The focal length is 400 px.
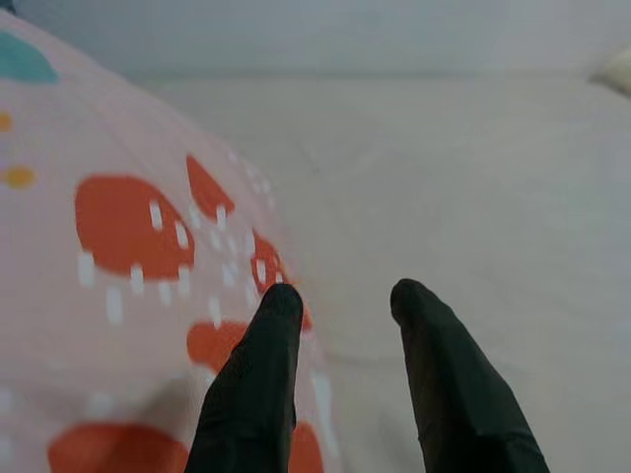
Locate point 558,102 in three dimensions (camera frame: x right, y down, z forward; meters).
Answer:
(0.537, -0.294, 0.896)

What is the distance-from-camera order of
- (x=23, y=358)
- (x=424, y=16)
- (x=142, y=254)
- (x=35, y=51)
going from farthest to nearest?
(x=424, y=16), (x=35, y=51), (x=142, y=254), (x=23, y=358)

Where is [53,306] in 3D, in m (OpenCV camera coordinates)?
(-0.103, 0.028, 0.154)

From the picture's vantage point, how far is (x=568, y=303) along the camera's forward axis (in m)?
0.463

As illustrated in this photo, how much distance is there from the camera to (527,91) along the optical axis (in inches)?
36.14

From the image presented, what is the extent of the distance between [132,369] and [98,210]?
0.296 feet

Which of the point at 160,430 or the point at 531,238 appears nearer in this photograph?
the point at 160,430

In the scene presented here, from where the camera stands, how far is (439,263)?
19.15 inches

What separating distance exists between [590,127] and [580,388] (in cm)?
67.0

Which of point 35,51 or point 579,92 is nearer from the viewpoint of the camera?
point 35,51

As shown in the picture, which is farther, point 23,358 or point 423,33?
point 423,33

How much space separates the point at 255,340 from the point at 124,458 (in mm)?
93

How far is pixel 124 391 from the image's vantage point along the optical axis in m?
0.147

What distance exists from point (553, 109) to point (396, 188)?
0.533 meters

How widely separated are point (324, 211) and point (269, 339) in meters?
0.455

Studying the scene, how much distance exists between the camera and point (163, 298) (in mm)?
195

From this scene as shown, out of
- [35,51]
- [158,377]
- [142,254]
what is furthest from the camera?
[35,51]

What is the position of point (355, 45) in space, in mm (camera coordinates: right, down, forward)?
(75, -395, 839)

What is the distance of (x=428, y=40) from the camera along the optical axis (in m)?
0.867

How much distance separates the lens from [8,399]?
12.2 cm

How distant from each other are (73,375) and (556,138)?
0.907 m

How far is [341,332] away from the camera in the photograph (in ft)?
1.321

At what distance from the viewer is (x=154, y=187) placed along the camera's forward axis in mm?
246
